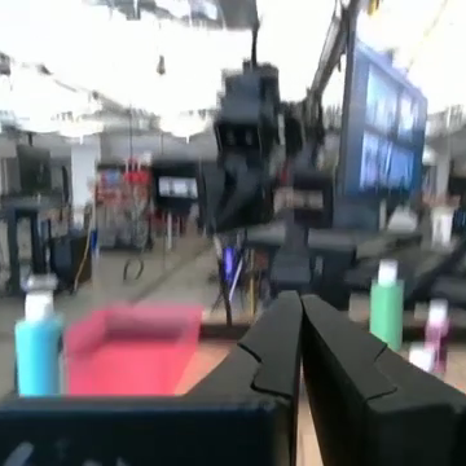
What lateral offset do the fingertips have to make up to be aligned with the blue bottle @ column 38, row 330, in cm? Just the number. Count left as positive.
24.9
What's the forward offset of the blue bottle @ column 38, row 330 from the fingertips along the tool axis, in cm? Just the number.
28.5
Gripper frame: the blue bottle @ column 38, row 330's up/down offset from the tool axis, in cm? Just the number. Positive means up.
-19.0
